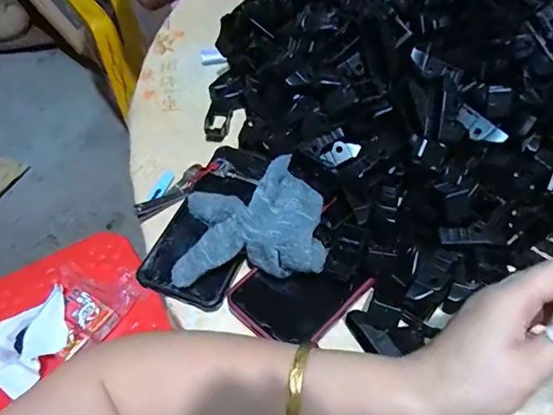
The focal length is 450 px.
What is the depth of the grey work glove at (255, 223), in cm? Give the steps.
Edge pixels: (177, 261), (326, 260)
True span ≈ 12.2 cm
Span in the image = √((326 - 177)² + (261 - 260)²) = 149 px
Depth = focal length × true span / span in the image = 450 × 12.2 / 149 = 36.8 cm
